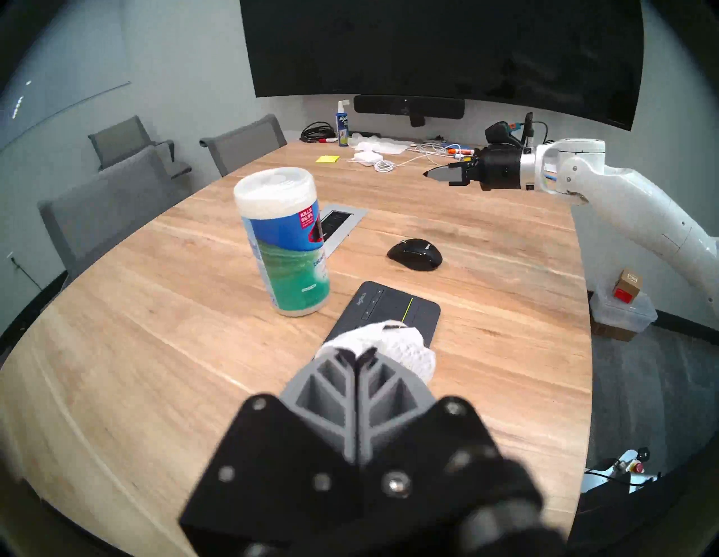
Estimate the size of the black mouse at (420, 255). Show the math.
Real span ≈ 9.0 cm
Opposite edges: (397, 244), (439, 265)
Apparent span = sqrt((439 - 397)^2 + (265 - 244)^2) = 47 px
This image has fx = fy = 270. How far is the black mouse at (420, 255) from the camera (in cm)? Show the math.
Depth = focal length * real span / apparent span = 270 * 9.0 / 47 = 51.7 cm
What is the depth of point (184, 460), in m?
0.283
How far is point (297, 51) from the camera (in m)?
1.091
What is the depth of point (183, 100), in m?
1.675
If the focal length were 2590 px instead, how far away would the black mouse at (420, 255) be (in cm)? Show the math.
Depth = focal length * real span / apparent span = 2590 * 9.0 / 47 = 496.0 cm
